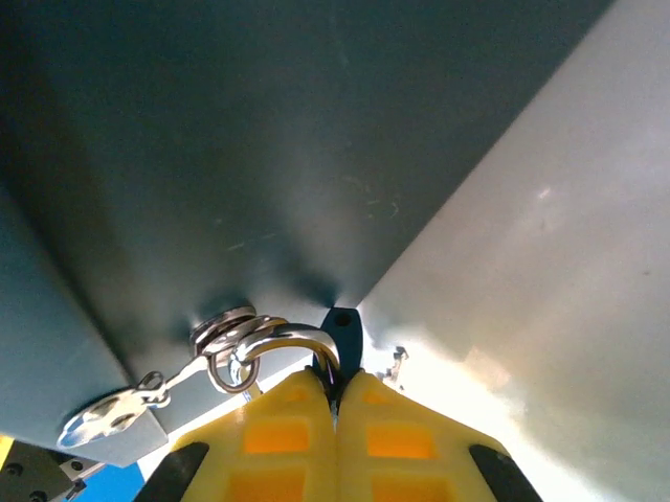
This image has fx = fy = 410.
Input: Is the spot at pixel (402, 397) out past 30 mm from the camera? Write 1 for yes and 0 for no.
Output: 1
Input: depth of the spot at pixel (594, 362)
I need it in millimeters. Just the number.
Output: 64
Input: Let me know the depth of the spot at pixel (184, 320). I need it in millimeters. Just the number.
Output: 72
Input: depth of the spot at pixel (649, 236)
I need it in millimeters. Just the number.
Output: 52
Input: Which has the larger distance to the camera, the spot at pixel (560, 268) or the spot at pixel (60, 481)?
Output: spot at pixel (60, 481)
